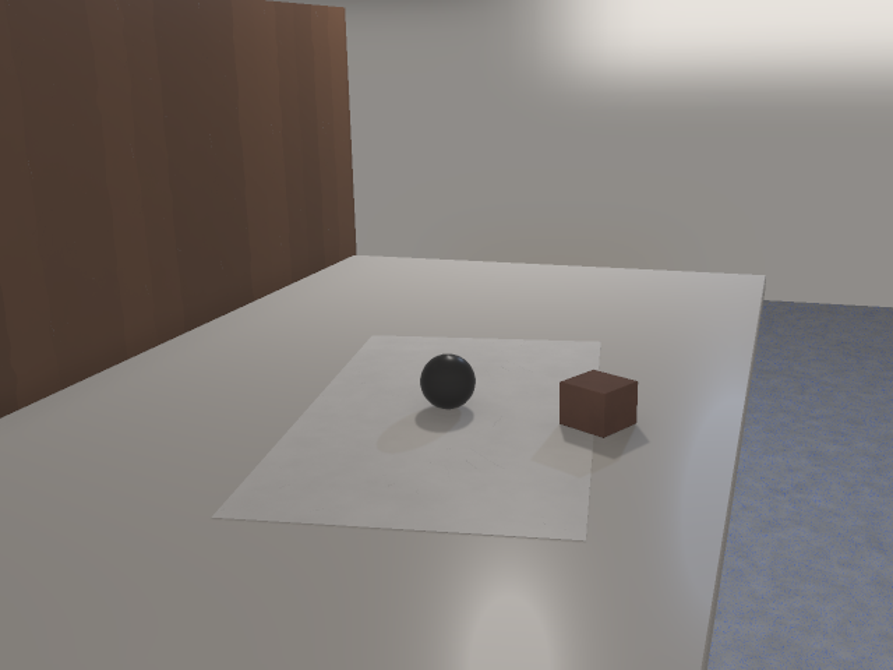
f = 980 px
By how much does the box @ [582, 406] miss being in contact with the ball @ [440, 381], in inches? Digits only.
4.3
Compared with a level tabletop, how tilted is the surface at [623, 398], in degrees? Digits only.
90
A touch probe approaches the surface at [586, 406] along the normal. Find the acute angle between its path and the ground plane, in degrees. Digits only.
0
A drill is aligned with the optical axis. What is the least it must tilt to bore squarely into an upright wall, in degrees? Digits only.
16
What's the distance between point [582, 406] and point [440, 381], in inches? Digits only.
6.6
